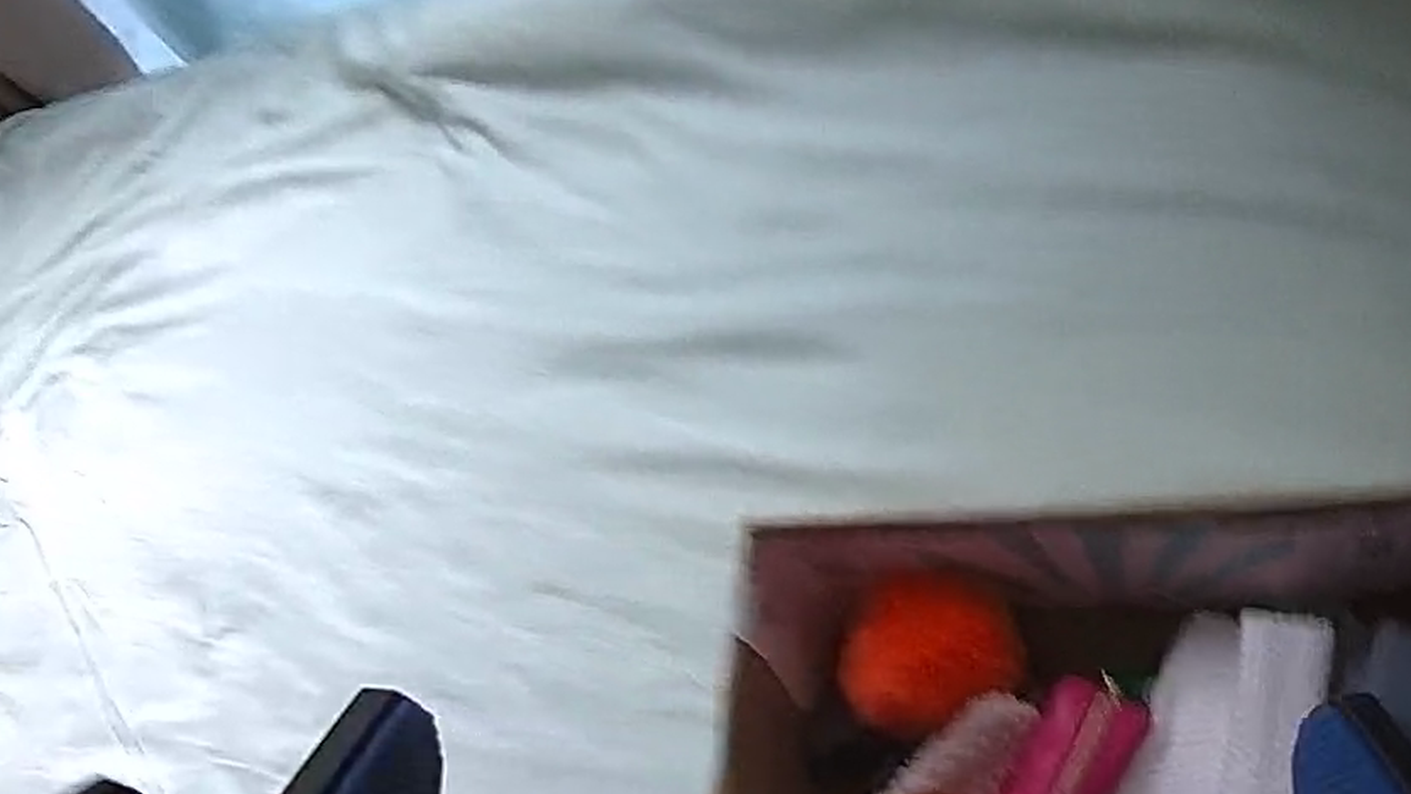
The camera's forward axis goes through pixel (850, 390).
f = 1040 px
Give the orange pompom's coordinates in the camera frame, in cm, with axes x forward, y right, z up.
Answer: (38.6, 3.0, -8.5)
